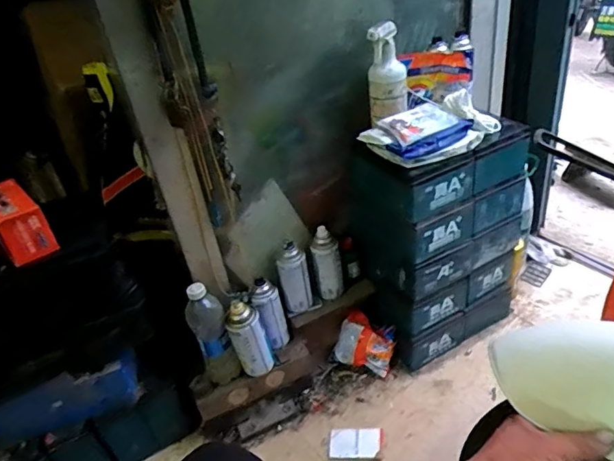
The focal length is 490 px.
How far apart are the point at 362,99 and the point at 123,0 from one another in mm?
476

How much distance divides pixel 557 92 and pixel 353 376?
0.884m

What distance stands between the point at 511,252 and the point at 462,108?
15.03 inches

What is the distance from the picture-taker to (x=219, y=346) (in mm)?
947

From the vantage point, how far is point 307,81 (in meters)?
0.930

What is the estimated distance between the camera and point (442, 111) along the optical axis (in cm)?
91.6

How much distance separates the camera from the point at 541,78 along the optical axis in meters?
1.252

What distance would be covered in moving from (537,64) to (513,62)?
2.35 inches

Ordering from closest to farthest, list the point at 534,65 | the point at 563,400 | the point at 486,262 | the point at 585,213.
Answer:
the point at 563,400
the point at 486,262
the point at 534,65
the point at 585,213

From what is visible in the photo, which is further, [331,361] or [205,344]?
[331,361]

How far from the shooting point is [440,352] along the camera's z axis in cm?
111.1

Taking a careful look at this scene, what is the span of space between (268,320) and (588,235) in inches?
42.17

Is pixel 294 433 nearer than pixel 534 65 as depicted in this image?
Yes

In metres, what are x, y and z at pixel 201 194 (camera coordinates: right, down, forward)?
(-0.182, -0.062, 0.866)

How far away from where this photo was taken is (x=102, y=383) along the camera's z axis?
88.2 cm

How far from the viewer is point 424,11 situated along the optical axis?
983 mm

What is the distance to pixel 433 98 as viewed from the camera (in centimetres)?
97.5

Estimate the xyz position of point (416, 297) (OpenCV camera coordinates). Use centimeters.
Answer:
(22.3, 13.6, 98.9)

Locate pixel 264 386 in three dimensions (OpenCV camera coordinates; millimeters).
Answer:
(-85, 318, 1014)

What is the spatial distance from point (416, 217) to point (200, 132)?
404 millimetres

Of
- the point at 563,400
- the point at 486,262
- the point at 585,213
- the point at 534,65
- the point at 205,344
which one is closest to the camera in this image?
the point at 563,400

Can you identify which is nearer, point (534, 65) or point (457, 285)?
point (457, 285)

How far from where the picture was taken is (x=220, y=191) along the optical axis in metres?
0.883
